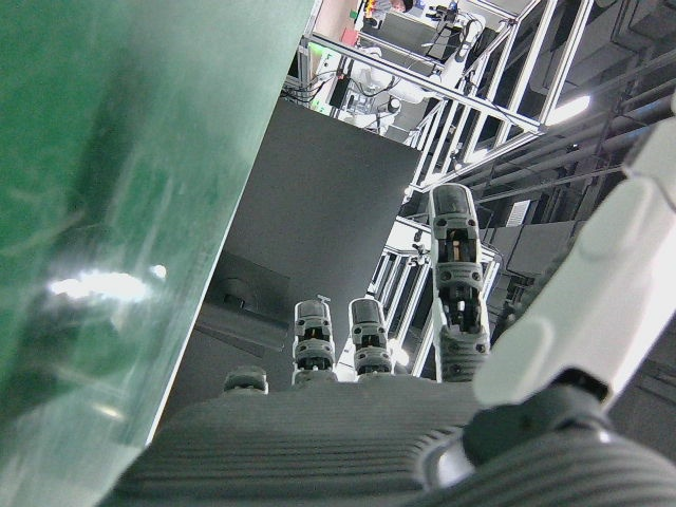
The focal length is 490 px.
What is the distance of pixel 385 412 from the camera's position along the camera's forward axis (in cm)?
9.0

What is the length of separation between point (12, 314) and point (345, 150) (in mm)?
576

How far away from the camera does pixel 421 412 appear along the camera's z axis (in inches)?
3.59

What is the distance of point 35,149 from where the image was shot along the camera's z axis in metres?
0.06

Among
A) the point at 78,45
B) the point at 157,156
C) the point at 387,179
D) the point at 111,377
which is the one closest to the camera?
the point at 78,45

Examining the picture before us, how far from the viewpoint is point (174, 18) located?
9.1 cm

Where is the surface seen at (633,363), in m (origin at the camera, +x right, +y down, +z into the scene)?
(0.043, 0.016, 0.071)

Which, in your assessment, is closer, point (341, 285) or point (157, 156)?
point (157, 156)

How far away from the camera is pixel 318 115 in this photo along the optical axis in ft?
2.05

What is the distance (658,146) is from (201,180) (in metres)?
0.13

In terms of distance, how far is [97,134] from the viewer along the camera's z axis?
7.8cm

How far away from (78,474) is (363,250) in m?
0.51

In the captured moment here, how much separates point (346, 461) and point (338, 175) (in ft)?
1.88

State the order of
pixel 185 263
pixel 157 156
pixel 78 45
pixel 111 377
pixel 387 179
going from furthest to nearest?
1. pixel 387 179
2. pixel 185 263
3. pixel 111 377
4. pixel 157 156
5. pixel 78 45

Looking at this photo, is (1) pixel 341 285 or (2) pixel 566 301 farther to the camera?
(1) pixel 341 285

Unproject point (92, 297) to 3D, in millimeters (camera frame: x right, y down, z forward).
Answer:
(-52, 8, 103)

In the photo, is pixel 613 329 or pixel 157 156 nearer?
pixel 613 329

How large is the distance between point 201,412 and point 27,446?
0.04 meters

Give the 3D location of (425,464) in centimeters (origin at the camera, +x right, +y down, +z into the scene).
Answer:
(1.3, 3.2, 7.5)

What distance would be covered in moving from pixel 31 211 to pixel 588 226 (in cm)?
8.2

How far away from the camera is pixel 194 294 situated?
299 millimetres

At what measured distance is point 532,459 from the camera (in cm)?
6.0

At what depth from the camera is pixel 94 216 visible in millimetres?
89
